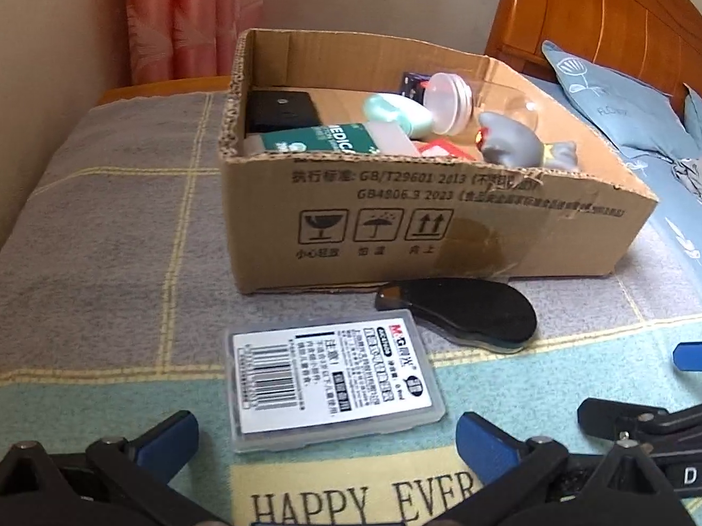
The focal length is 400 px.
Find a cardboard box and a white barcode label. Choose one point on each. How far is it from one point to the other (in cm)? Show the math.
Cardboard box: at (306, 218), depth ≈ 15.7 cm
White barcode label: at (336, 372), depth ≈ 16.4 cm
Offset in the image plane ≈ 6.4 cm
Depth offset = 16.4 − 15.7 = 0.7 cm
Total distance = √(offset in the image plane² + depth offset²) = √(6.4² + 0.7²) = 6.4 cm
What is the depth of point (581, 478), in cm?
7.6
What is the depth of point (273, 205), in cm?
14.8
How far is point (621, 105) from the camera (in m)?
0.78
